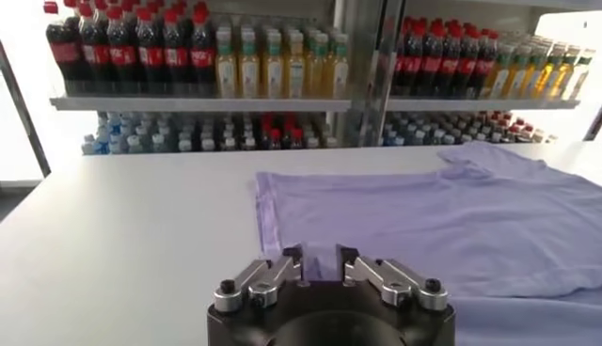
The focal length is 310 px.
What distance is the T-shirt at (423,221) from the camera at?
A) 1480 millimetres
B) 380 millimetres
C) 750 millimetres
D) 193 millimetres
B)
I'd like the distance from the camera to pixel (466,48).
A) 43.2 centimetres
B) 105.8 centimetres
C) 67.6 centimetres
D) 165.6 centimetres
B)
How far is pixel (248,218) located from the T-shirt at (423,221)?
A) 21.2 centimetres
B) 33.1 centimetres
A)
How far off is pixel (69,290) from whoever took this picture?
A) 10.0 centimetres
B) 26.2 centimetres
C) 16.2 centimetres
B)
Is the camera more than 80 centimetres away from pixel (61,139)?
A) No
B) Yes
B)
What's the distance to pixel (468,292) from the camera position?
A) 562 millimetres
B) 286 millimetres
B)
